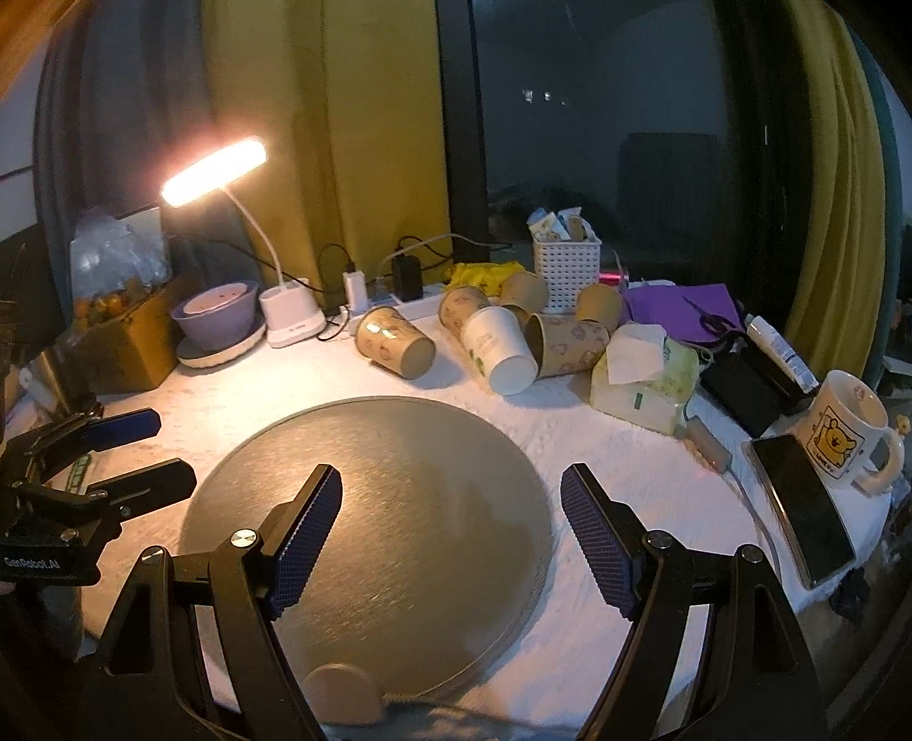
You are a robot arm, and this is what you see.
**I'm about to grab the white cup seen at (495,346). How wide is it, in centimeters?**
About 5.8 centimeters across.

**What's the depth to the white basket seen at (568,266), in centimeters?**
Looks like 48.1 centimeters.

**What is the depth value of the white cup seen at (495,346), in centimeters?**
34.9 centimeters or so.

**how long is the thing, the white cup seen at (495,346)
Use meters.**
Estimated 0.100 meters.

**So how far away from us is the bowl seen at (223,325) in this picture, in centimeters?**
About 45.5 centimeters from the camera.

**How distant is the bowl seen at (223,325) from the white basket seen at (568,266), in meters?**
I'd say 0.532 meters.

